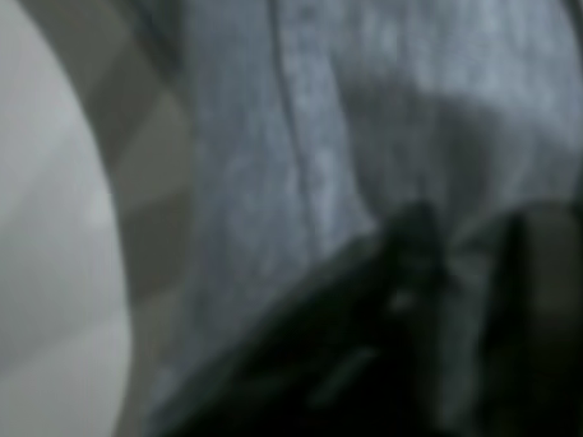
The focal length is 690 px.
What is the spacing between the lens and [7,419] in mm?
106

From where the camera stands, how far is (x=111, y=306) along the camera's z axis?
11.1 centimetres

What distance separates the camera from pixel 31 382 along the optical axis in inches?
4.24

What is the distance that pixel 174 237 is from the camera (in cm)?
11.2

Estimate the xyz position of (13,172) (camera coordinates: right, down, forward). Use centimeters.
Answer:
(-3.7, -0.6, 11.2)

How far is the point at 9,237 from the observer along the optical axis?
11.0cm

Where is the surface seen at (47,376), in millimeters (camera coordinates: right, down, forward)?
(-32, 22, 108)

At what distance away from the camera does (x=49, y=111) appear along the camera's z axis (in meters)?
0.12

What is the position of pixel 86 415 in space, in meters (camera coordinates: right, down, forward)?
(-0.027, 0.028, 0.108)

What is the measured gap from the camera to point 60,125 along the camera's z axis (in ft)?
0.38

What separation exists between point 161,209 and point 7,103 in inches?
0.98

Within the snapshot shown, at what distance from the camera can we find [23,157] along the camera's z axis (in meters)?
0.11

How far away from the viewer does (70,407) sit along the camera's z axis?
0.11 meters
